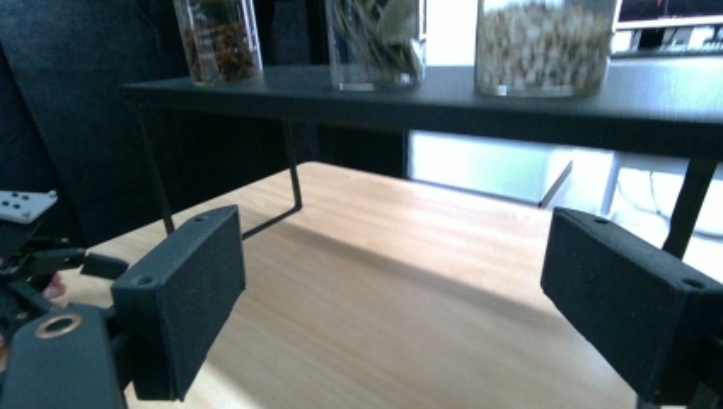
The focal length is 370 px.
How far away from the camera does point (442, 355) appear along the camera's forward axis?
309 mm

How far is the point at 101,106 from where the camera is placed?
1102 mm

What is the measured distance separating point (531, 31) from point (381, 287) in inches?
11.40

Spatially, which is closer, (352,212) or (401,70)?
(401,70)

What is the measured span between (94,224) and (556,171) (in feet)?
6.799

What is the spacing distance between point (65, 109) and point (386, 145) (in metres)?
1.144

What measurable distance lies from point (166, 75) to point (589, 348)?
134.8cm

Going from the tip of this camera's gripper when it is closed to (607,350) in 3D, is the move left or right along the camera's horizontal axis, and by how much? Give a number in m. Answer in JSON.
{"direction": "right", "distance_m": 0.043}

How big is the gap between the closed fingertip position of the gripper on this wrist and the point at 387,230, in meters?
0.401

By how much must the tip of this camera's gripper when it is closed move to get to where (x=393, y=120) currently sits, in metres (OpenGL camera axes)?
(0.008, 0.049, -0.075)

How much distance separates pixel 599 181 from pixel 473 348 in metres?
2.287

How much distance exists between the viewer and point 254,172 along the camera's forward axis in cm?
159.3

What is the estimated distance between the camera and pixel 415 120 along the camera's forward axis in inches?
7.08

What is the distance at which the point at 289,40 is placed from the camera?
1559mm

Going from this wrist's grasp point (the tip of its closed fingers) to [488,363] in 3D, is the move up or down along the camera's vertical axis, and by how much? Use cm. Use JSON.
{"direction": "down", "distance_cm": 12.3}

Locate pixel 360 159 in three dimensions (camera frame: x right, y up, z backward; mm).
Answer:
(2, 208, -1745)

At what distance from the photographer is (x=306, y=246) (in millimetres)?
487

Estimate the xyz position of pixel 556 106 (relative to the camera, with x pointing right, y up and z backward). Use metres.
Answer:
(0.080, 0.039, -0.149)

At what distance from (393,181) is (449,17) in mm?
1361

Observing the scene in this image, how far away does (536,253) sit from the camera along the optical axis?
439mm

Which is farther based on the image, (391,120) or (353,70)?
(353,70)

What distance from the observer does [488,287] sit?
38.7 centimetres

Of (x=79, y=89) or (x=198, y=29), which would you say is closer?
(x=198, y=29)

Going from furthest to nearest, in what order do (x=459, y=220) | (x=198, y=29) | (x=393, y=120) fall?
(x=459, y=220) → (x=198, y=29) → (x=393, y=120)

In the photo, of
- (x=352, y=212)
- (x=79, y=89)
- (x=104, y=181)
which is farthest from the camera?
(x=104, y=181)

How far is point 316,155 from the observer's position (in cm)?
179.6

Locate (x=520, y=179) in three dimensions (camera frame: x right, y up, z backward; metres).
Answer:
(0.797, 0.119, -1.834)
